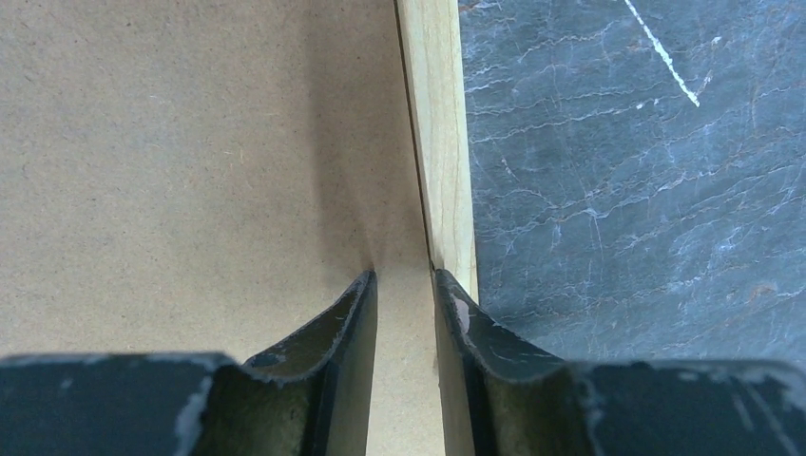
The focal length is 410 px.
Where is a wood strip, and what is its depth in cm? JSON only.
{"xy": [449, 233], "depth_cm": 14.9}
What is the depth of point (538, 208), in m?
0.166
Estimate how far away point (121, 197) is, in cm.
12.1
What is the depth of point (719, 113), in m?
0.167
